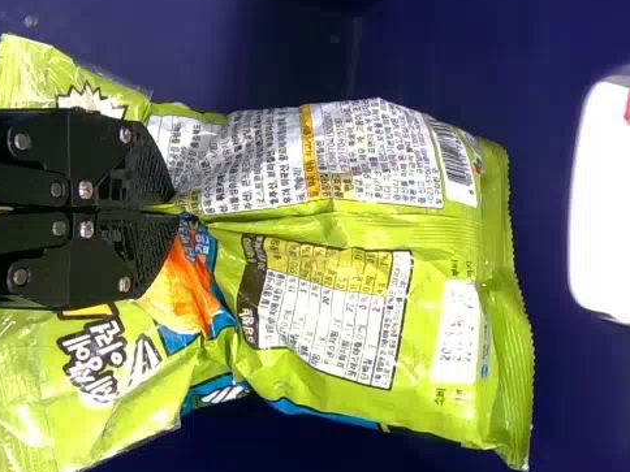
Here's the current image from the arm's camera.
[request] How far away does the surface at [264, 90] sit from the point where this was shot? Roughly is fine.
[reply] ~30 cm
[request] I'd like the distance from the camera to the surface at [207, 82]. Roughly is fine.
[reply] ~28 cm
[request] Estimate the distance that separates the surface at [171, 0] and the surface at [258, 48]. Roughly is fine.
[reply] ~5 cm
[request] Could you estimate how far the surface at [80, 27] is from the camera? Roughly is fine.
[reply] ~26 cm
[request] How far is the surface at [258, 48] from where the picture was taken? Roughly is fine.
[reply] ~29 cm
[request] Estimate the camera's range to the surface at [108, 73]. Roughly is fine.
[reply] ~27 cm
[request] i need the depth for the surface at [171, 0]
Roughly is fine.
[reply] ~27 cm
